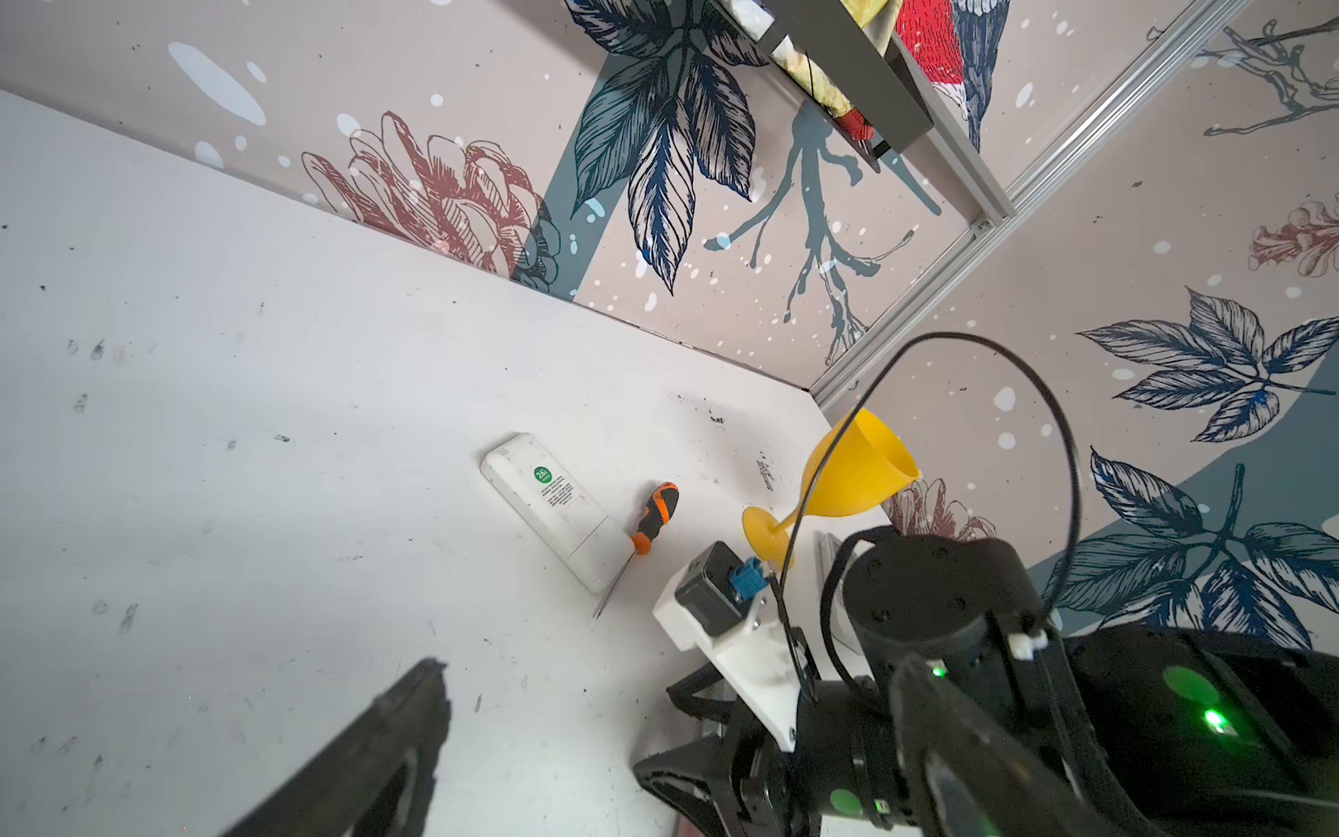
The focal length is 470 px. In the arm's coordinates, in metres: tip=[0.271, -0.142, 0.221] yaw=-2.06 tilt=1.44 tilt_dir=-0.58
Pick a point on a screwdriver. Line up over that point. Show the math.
Screwdriver: at (662, 501)
Going straight down, the gripper lands: below the image
Gap right in the image ≈ 0.124 m
Gap up in the image ≈ 0.254 m
Image right, in the arm's axes = (cos(yaw), sin(yaw)) = (cos(-2.06), sin(-2.06)) = (-0.470, -0.883)
Image up, in the arm's axes = (-sin(yaw), cos(yaw)) = (0.883, -0.470)
Move = gap right · image right + gap up · image up = 0.124 · (-0.470, -0.883) + 0.254 · (0.883, -0.470) = (0.166, -0.229) m
Goal = tip + move = (0.271, -0.142) + (0.166, -0.229) = (0.437, -0.371) m
Distance to move = √(0.166² + (-0.229)²) = 0.283 m
Lined up before the move (within 0.02 m)? 0.283 ≥ 0.02, so no
